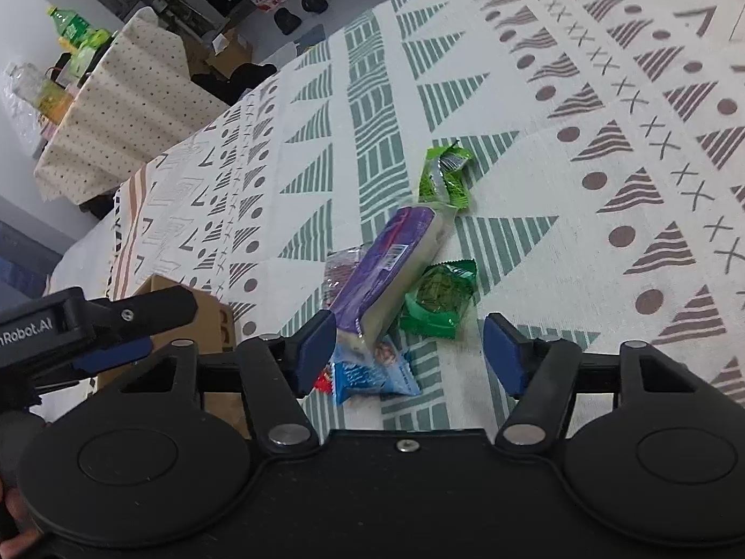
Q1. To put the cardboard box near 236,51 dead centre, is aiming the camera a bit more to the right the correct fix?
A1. No

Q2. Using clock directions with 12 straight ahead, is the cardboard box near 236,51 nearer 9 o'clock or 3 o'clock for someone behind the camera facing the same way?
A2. 9 o'clock

